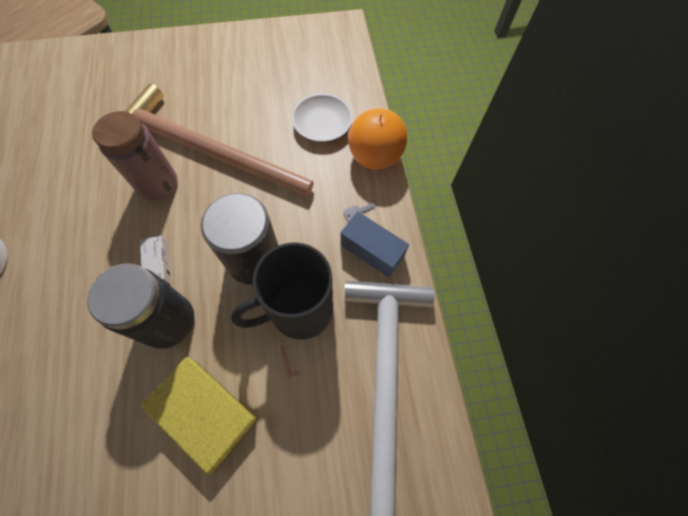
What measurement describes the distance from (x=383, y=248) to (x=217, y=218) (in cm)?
20.1

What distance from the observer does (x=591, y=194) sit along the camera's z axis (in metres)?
0.702

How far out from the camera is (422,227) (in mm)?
1305

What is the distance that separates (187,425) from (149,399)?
0.174 ft

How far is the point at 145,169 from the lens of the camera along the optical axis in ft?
1.616

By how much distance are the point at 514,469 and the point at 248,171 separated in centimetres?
101.8

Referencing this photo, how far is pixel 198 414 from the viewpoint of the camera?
424 mm

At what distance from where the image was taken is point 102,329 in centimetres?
48.4

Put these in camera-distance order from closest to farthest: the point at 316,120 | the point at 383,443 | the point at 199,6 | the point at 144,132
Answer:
1. the point at 383,443
2. the point at 144,132
3. the point at 316,120
4. the point at 199,6

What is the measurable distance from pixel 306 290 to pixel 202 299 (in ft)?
0.438

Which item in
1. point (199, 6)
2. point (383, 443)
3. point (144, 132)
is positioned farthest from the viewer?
point (199, 6)

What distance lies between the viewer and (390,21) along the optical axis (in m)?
1.685

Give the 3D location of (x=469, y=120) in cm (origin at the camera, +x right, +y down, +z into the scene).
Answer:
(47.4, -51.9, 148.2)

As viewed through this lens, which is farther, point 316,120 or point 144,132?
point 316,120

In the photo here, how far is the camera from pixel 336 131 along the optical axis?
602mm

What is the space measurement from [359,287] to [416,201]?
91.9cm

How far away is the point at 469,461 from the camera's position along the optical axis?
434mm

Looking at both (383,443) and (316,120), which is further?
(316,120)

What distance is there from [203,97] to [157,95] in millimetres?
67

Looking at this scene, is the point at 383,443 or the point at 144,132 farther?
the point at 144,132

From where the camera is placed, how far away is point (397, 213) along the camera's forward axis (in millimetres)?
553

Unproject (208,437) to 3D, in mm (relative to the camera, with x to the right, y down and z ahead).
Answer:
(-144, 190, 415)

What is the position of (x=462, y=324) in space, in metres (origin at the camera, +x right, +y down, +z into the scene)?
(0.357, 0.201, 1.181)
